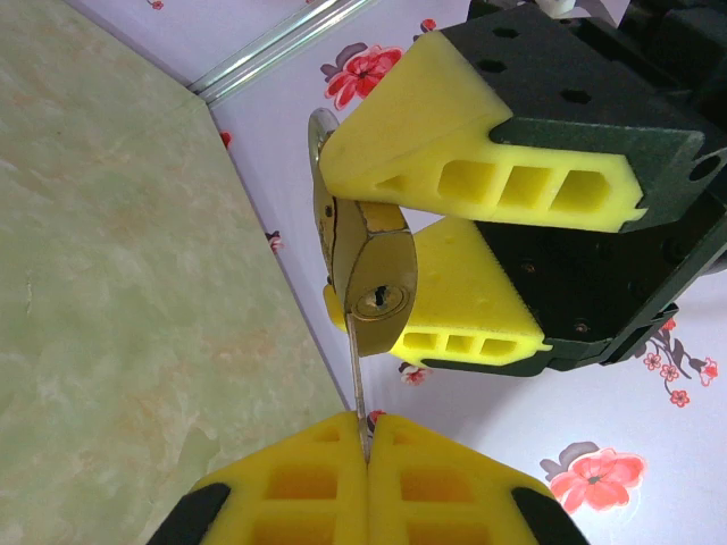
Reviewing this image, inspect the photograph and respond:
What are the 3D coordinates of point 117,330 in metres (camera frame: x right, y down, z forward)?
(-0.157, 0.037, 0.282)

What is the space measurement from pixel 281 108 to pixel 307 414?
0.436 meters

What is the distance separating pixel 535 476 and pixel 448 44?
59.7cm

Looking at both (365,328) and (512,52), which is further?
(365,328)

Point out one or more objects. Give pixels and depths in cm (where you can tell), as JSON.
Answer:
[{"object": "thin key", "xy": [358, 385]}, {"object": "keyway", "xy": [382, 302], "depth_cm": 10.8}]

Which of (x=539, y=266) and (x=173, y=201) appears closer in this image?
(x=539, y=266)

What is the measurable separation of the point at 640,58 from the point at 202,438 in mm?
316

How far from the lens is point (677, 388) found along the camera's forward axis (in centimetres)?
53.4

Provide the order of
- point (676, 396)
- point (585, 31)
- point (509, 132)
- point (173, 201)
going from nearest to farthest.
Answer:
point (509, 132), point (585, 31), point (173, 201), point (676, 396)

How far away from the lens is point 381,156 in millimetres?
89

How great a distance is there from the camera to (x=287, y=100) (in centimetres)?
64.9

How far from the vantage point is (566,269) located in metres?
0.146

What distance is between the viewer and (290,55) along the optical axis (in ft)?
2.117

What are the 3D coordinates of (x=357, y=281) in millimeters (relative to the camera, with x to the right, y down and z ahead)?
(-1, 2, 99)

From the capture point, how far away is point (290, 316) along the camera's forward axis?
21.68 inches

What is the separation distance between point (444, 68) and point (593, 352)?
0.315 ft

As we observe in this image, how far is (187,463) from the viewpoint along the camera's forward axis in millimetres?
284

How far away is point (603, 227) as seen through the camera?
94 millimetres
